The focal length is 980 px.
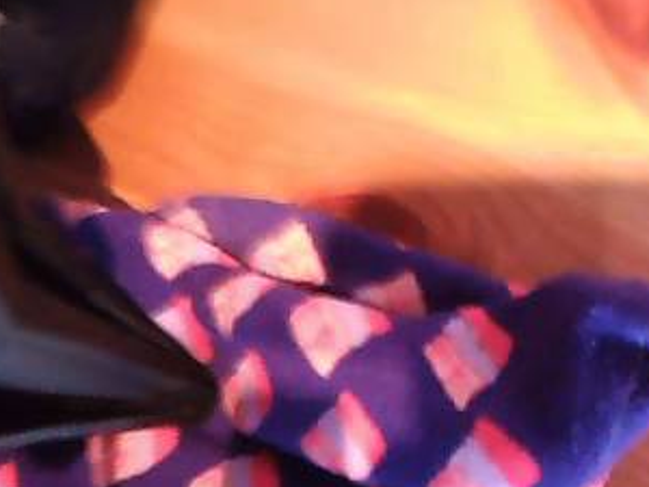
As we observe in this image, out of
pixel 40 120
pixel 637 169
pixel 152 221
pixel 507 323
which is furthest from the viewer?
pixel 40 120

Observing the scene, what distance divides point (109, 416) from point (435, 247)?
8.3cm

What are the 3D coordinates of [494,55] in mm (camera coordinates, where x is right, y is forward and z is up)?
(39, 227, 43)

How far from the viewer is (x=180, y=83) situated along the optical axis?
0.838 ft

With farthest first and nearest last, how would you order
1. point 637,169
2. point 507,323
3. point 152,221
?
point 152,221, point 637,169, point 507,323

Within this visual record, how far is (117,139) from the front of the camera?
26.0cm

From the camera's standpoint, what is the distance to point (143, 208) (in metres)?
0.255

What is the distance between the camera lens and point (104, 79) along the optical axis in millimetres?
259

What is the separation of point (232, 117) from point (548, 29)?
0.079m

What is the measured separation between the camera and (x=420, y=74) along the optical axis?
233mm

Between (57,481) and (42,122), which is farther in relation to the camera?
(42,122)

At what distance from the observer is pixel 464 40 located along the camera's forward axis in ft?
0.755

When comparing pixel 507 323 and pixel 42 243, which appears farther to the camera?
pixel 42 243

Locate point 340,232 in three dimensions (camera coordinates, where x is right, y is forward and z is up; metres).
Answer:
(0.004, 0.224, 0.002)

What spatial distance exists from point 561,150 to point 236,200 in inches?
2.98

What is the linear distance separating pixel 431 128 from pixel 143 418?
94 mm

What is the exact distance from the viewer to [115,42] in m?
0.253

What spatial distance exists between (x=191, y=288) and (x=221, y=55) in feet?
0.213

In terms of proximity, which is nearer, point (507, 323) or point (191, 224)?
point (507, 323)

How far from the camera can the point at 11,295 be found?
0.618 feet

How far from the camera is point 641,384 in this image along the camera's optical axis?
14.9cm

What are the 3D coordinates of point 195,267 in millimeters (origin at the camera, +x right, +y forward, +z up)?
(-29, 224, -5)
